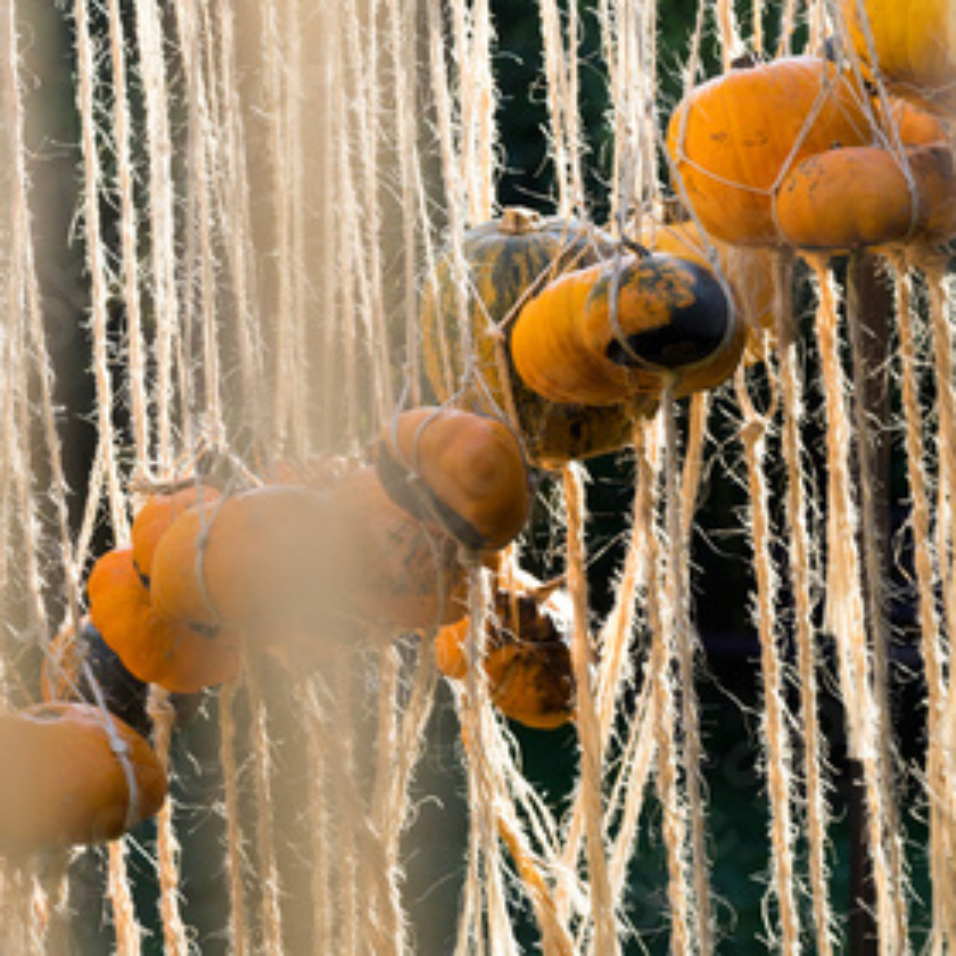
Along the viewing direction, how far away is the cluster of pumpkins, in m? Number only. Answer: 1.87
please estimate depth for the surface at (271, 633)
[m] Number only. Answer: 1.76
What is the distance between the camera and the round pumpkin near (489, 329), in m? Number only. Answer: 1.92
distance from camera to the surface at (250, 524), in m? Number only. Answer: 1.75
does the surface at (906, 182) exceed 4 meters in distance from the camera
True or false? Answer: false
